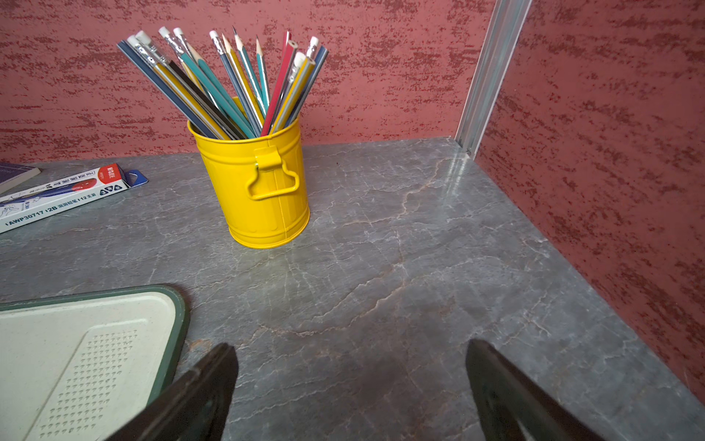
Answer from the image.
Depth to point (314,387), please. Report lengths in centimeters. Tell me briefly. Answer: The depth at point (314,387) is 17.9 cm.
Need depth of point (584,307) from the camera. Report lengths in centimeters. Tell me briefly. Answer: Point (584,307) has a depth from the camera of 22.4 cm.
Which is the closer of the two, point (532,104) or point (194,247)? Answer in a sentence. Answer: Between point (194,247) and point (532,104), the nearer to the camera turns out to be point (194,247).
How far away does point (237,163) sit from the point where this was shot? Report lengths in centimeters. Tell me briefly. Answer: By my estimate, point (237,163) is 20.4 cm from the camera.
